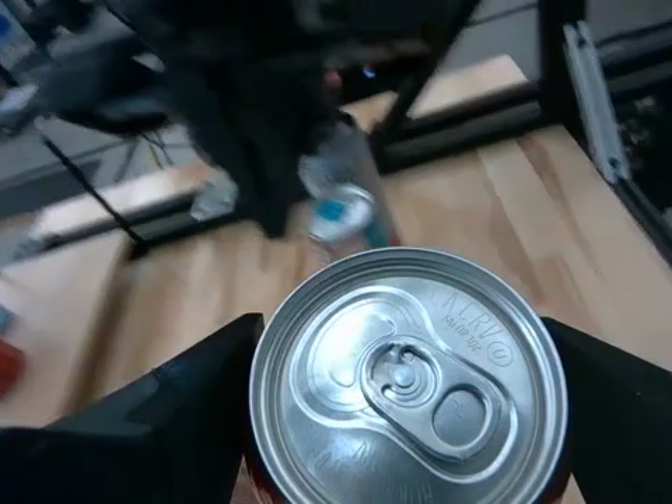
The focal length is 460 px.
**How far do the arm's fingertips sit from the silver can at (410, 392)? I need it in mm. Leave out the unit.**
34

